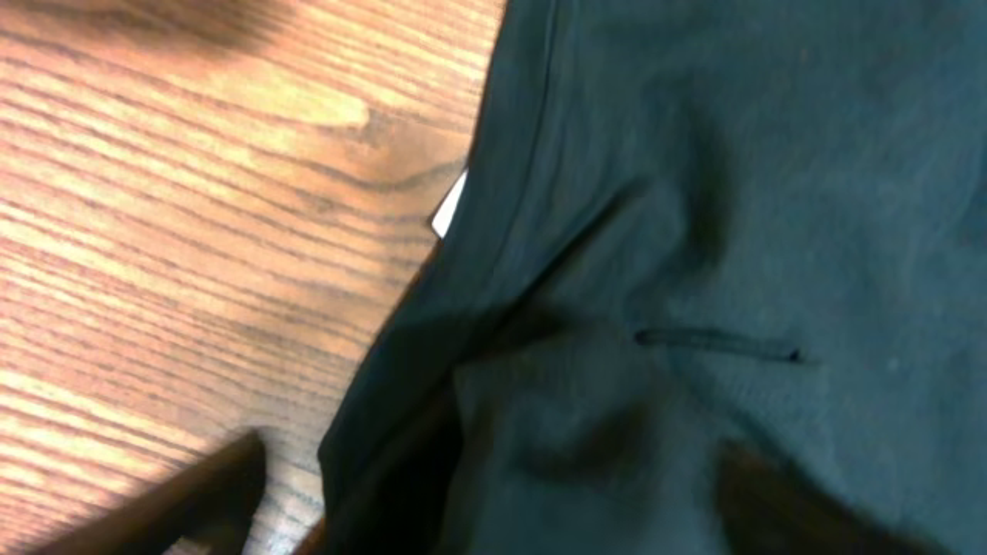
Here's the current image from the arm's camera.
Looking at this frame, how far are the fingertips from the black garment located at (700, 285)? Roughly is fine.
=> 10 centimetres.
